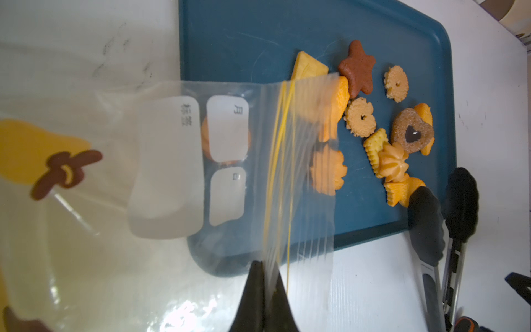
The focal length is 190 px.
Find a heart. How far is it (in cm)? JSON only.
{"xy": [412, 132], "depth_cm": 21.9}
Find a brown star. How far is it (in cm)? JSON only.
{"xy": [356, 66], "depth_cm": 18.6}
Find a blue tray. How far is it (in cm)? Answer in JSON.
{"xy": [244, 39], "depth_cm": 15.9}
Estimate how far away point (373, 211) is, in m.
0.217
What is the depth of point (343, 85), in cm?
18.4
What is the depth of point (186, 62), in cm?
14.0
